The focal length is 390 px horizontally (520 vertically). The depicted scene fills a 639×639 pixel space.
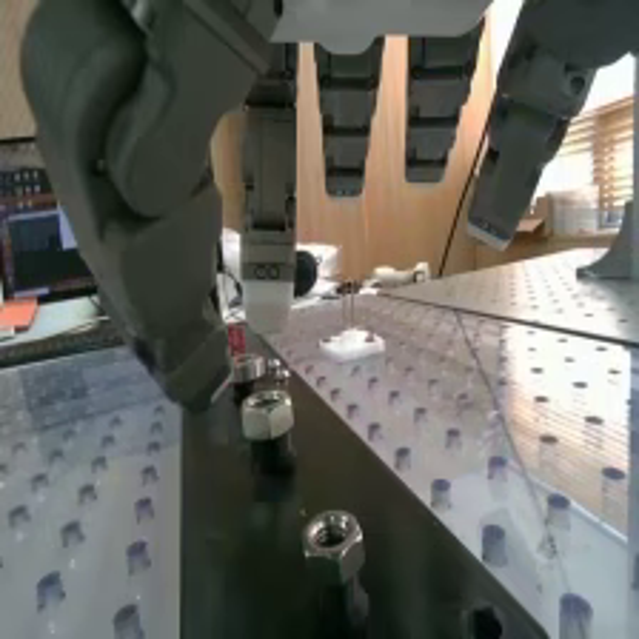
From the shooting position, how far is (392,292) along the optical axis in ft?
1.69

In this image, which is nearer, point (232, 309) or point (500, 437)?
point (500, 437)

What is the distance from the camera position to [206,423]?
0.617ft

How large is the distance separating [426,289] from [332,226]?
228.6cm

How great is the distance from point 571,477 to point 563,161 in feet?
10.87

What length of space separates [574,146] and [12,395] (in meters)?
3.32

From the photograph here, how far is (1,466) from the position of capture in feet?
0.65

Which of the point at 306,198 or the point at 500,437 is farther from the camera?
the point at 306,198

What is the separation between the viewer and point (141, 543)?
5.07 inches

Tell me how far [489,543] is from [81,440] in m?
0.21

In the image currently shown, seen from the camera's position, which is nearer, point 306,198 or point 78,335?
point 78,335

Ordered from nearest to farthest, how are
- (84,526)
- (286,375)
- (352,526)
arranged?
(352,526)
(84,526)
(286,375)

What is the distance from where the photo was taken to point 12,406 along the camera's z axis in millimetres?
294

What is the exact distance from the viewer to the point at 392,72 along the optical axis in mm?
2860

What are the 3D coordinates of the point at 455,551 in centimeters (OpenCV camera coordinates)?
(3.3, 4.4, 9.6)

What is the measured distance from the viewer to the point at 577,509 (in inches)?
4.51

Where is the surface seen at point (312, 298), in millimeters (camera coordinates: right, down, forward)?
(-29, -39, 1020)

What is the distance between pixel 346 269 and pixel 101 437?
103.54 inches

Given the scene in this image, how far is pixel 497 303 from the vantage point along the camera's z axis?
37.4cm

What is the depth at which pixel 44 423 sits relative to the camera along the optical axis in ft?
0.81

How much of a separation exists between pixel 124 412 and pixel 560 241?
3056mm

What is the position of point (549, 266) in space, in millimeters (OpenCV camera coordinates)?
(309, -53, 532)

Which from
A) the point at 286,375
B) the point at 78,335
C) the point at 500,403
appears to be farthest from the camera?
the point at 78,335
